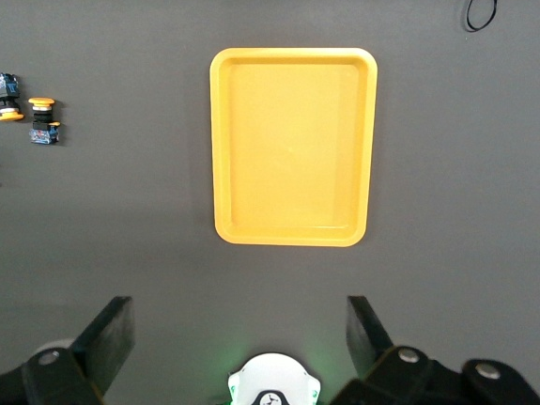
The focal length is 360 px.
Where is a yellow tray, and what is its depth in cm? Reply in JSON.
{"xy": [293, 109], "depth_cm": 61.6}
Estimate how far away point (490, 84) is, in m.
0.58
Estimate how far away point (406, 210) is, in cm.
64.6
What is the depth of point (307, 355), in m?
0.73
